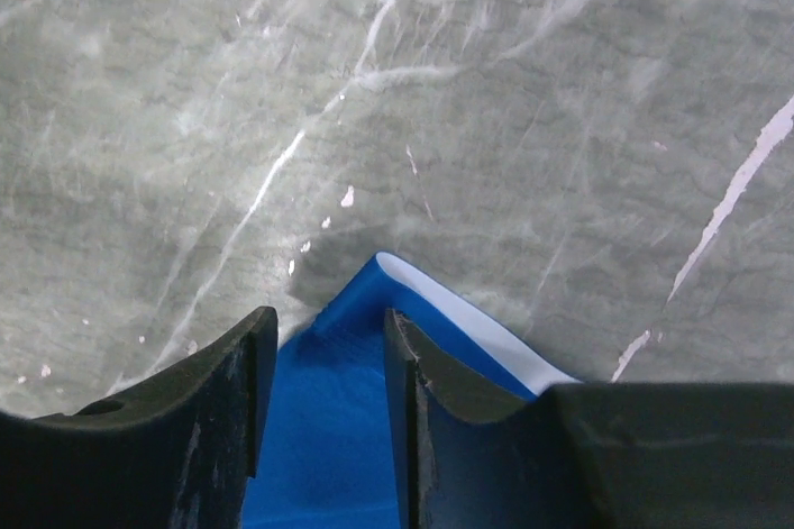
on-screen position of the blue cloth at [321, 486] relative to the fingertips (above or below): below
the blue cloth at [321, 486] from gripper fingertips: 2.8 inches
